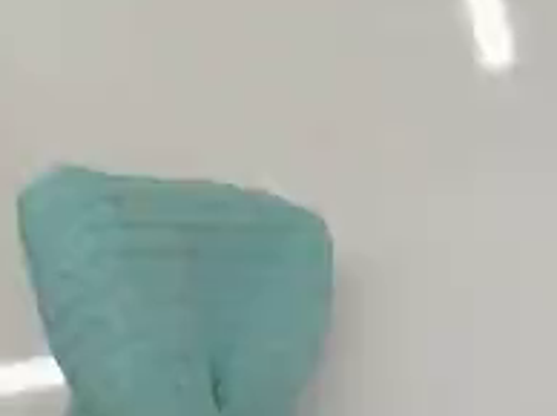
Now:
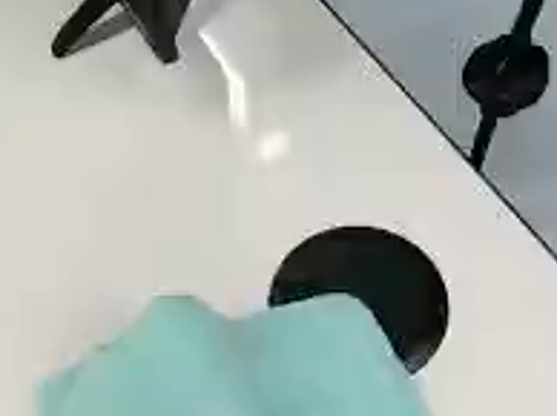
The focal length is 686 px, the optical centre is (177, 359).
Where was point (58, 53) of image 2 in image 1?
out of view
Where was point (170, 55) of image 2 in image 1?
out of view
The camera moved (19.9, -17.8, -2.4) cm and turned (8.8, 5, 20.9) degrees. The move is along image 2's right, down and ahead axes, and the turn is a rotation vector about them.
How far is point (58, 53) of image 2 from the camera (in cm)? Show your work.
Same point in image 1: out of view, so can't triangulate
Estimated depth ≈ 42.5 cm
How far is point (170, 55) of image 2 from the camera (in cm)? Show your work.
Same point in image 1: out of view, so can't triangulate
Estimated depth ≈ 36.1 cm
